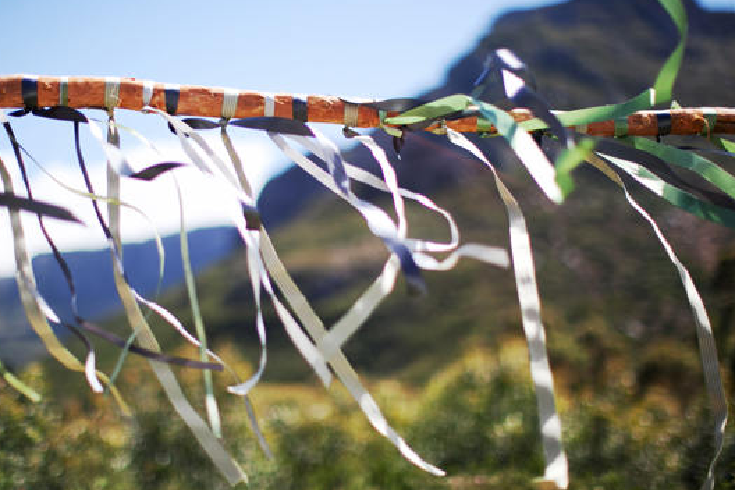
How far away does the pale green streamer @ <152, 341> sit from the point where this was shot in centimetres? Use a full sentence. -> The pale green streamer @ <152, 341> sits 74.7 centimeters from the camera.
